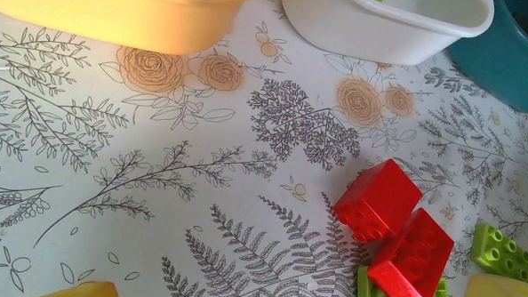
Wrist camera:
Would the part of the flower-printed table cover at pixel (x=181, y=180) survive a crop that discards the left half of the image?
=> no
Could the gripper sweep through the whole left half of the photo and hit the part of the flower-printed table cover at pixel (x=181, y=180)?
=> yes
